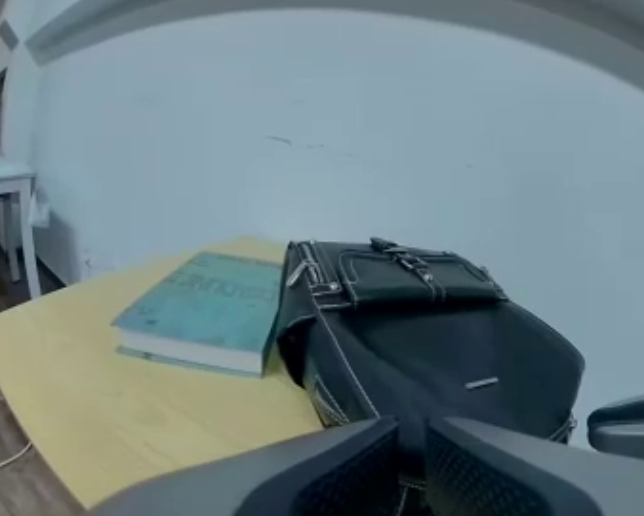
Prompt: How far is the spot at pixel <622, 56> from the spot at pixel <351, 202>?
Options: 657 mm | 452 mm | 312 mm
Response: 657 mm

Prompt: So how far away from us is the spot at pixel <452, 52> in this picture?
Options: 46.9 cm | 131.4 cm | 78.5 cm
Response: 46.9 cm

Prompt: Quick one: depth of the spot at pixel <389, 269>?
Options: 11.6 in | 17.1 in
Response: 11.6 in

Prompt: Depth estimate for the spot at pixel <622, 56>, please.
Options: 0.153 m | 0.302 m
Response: 0.302 m

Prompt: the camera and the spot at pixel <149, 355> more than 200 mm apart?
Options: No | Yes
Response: Yes

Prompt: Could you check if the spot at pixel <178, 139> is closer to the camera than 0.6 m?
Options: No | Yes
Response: No

